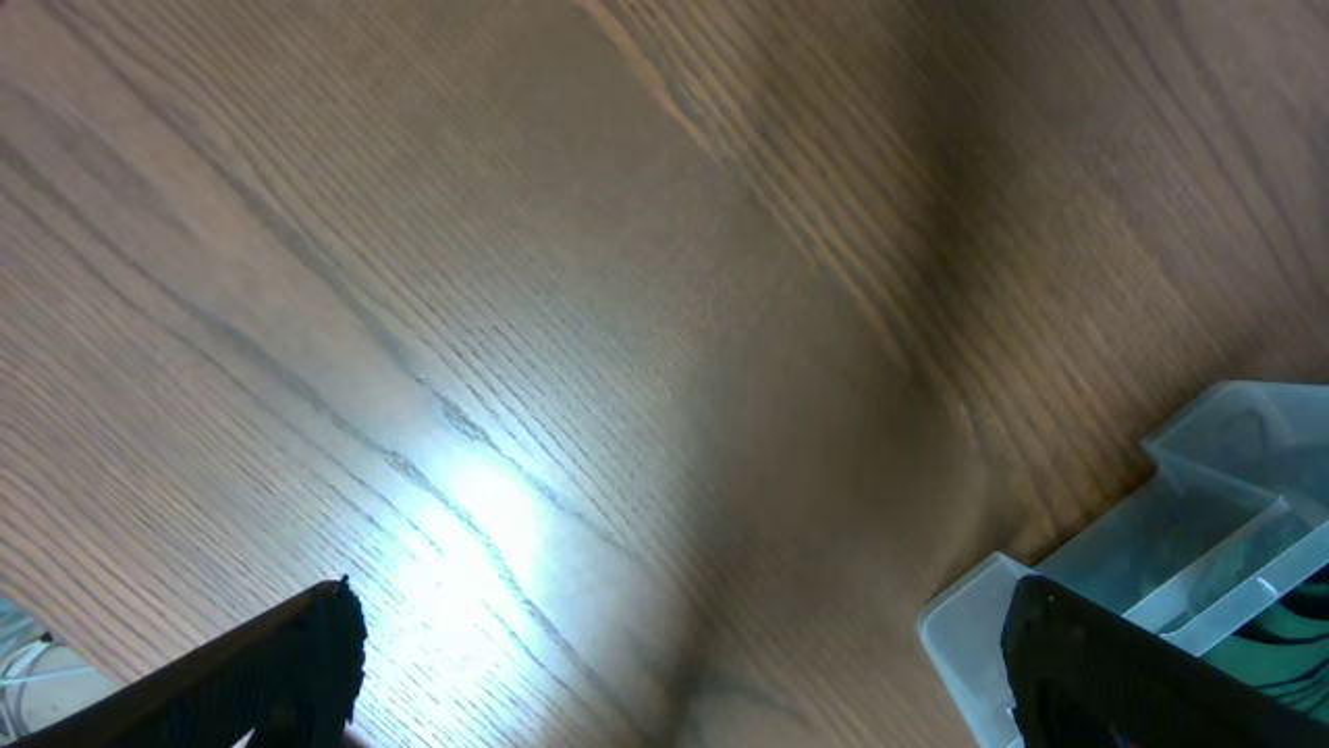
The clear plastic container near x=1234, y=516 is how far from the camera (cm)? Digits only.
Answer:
35.7
